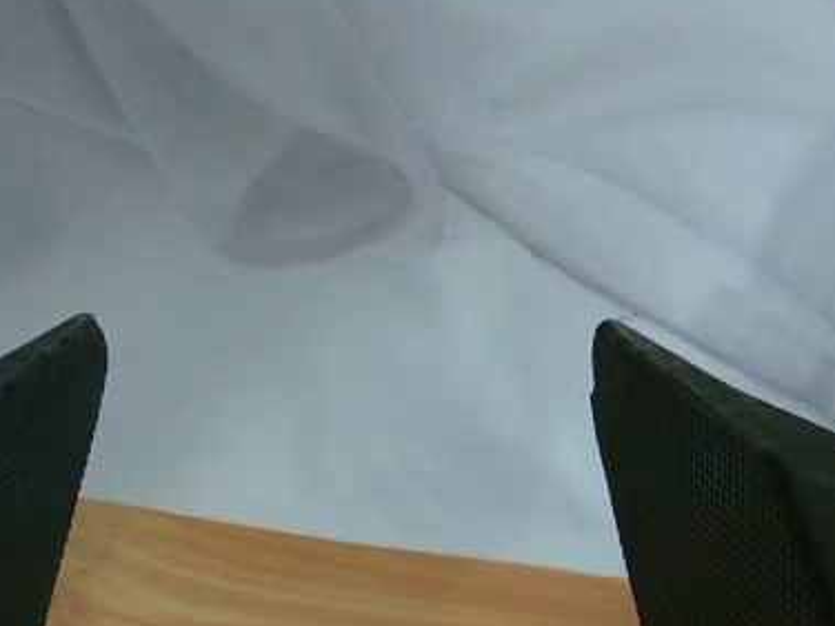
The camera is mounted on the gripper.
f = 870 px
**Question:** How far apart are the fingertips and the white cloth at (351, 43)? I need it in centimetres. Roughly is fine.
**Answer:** The fingertips are 9 centimetres from the white cloth at (351, 43).

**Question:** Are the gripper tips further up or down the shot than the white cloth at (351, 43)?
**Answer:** In the shot, the gripper tips appear further down.

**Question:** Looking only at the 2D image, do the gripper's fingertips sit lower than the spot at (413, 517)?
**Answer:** No.

